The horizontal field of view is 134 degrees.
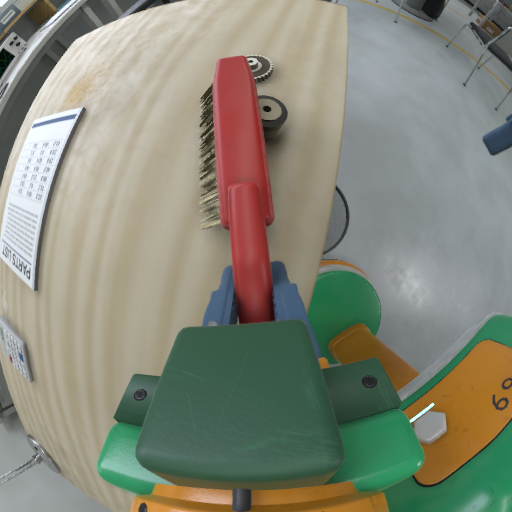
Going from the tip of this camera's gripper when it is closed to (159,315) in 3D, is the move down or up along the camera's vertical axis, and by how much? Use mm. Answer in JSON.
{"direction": "down", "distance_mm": 47}

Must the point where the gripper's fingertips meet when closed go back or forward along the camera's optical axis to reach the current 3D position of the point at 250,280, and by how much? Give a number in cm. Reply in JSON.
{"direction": "back", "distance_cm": 4.2}

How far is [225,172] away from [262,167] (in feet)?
0.080

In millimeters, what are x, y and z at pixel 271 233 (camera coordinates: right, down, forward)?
(14, -20, 193)

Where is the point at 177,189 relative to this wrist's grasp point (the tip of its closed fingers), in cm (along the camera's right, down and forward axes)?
(-7.6, -7.9, 3.2)

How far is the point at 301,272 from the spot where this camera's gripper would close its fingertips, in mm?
47

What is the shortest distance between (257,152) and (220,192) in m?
0.037

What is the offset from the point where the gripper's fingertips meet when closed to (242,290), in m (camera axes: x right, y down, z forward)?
(-0.007, 0.007, -0.042)

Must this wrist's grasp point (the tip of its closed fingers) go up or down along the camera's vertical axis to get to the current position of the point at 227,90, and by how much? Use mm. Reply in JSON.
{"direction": "up", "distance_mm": 142}

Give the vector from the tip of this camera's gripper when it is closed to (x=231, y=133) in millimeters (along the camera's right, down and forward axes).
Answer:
(-16, -98, -33)

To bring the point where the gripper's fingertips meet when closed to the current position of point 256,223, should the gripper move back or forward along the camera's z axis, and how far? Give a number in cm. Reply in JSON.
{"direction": "back", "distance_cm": 4.1}

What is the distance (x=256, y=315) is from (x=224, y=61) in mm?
206

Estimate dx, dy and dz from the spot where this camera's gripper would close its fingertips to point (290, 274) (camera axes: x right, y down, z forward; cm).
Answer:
(3.1, 0.3, 2.3)

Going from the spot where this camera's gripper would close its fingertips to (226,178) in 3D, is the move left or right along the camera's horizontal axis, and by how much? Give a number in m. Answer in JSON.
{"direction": "left", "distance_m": 0.018}

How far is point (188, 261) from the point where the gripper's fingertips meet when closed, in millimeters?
70

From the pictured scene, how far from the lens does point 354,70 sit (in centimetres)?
87.9

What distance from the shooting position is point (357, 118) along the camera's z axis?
2.901ft

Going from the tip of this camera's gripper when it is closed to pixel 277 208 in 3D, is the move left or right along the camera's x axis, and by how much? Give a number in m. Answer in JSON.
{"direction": "right", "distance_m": 0.020}

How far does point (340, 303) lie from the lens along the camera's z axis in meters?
0.702

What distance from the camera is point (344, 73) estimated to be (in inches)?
7.30
